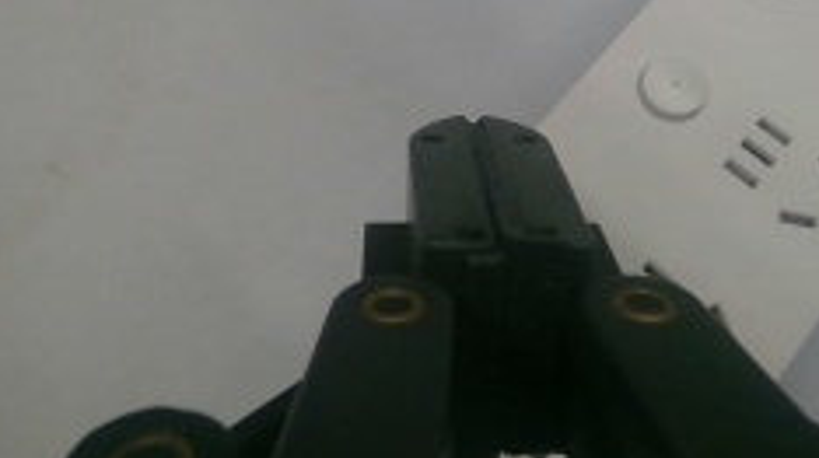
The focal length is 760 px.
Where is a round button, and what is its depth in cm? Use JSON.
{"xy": [673, 85], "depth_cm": 16.3}
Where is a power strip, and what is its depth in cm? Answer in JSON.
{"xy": [750, 124], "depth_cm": 16.1}
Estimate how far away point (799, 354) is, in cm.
17.7
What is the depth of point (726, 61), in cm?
16.7
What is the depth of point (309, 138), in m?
0.194
